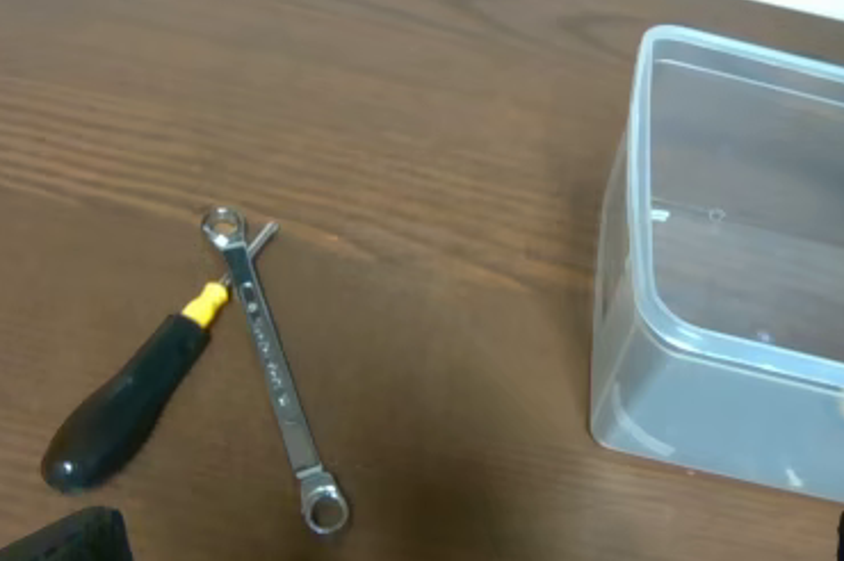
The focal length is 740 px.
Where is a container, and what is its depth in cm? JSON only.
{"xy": [840, 224], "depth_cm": 40.9}
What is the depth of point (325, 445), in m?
0.294
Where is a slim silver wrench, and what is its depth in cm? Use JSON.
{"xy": [222, 224], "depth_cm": 35.7}
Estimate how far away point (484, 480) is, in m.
0.296
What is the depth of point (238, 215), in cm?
36.5
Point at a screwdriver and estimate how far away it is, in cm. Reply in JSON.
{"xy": [106, 429], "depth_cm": 26.7}
